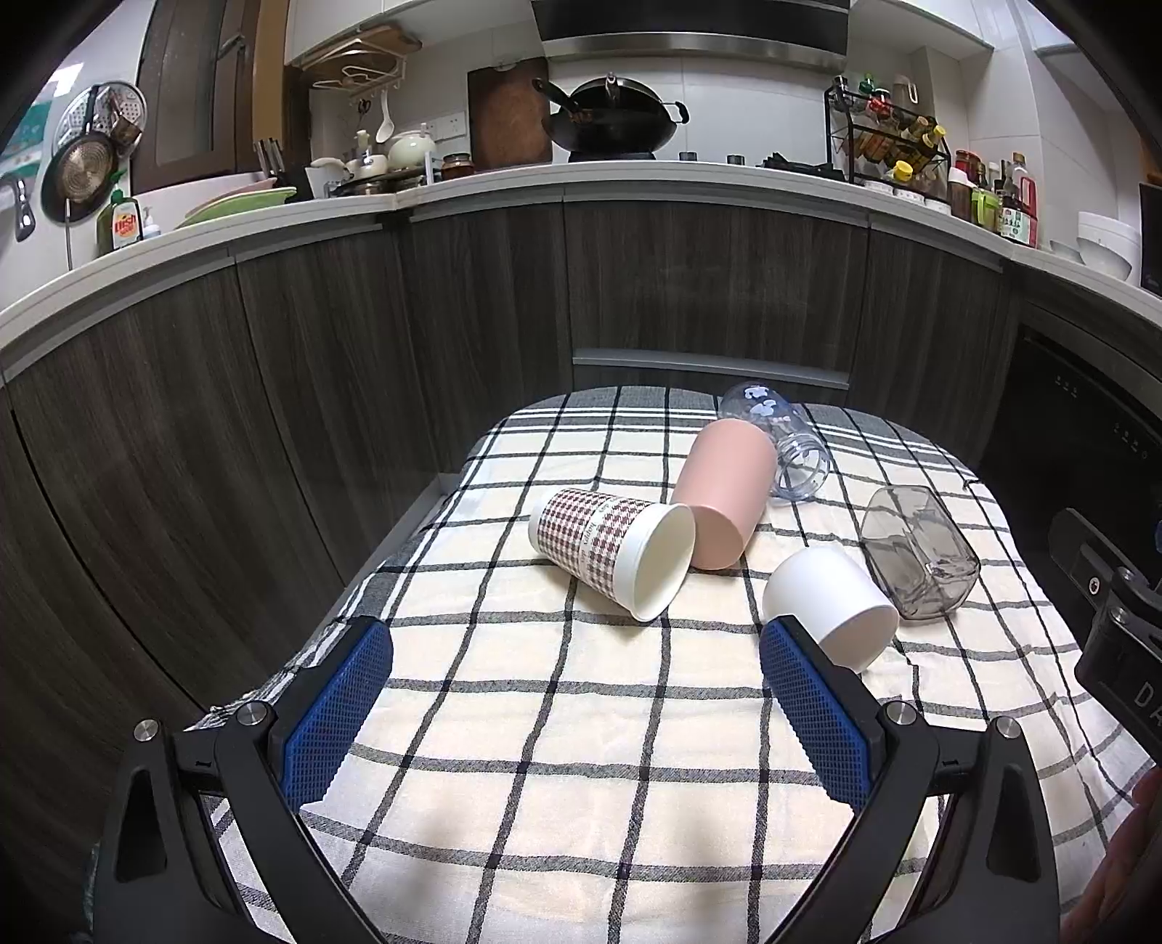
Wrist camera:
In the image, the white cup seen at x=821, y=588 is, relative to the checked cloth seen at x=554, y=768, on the right.
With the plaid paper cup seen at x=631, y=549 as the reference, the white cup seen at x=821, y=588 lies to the right in the picture.
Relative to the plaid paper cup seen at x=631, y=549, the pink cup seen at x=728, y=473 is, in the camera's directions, 0.07 m right, 0.04 m up and 0.06 m forward.
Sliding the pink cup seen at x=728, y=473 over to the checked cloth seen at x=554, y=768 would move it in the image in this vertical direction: down.
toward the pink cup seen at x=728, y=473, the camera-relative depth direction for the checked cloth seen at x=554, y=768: farther
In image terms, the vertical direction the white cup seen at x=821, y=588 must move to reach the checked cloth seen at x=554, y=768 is down.
